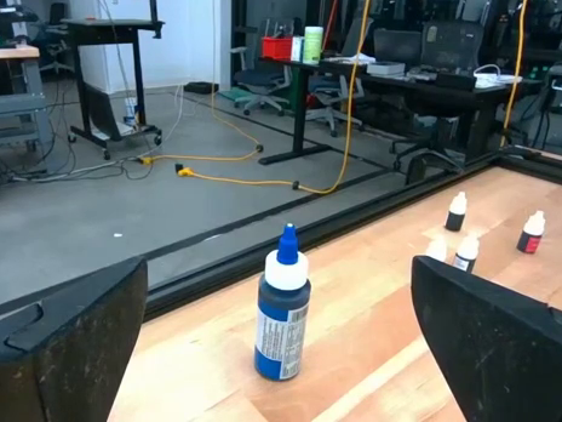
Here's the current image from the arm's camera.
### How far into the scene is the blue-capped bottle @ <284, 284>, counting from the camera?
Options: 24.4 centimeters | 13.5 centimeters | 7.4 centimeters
24.4 centimeters

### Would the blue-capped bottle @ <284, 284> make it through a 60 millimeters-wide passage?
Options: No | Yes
Yes

